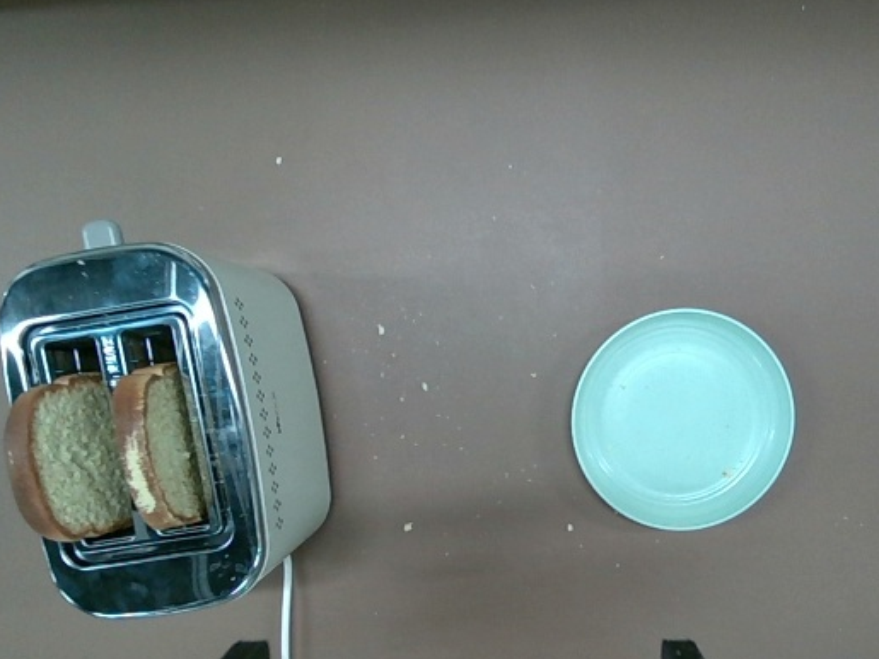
Q: The location of the blue plate located at column 683, row 408: how do I move the toaster located at column 111, row 309 there, using the camera's left/right, up/down and forward/back?
1: left by 41.3 centimetres; down by 6.5 centimetres; forward by 17.5 centimetres
2: right by 41.3 centimetres; down by 6.5 centimetres; forward by 17.5 centimetres
3: left by 41.3 centimetres; up by 6.5 centimetres; forward by 17.5 centimetres
4: right by 41.3 centimetres; up by 6.5 centimetres; forward by 17.5 centimetres
A: 2
Q: With the blue plate located at column 683, row 408 as the destination, does the slice travel closer to the camera or farther from the camera?
1: closer
2: farther
A: 2
Q: To place the blue plate located at column 683, row 408 at the slice, which direction across the image would it travel, left or right?
1: left
2: right
A: 1
Q: Is the blue plate located at column 683, row 408 under 30 centimetres across?
1: Yes
2: No
A: 1
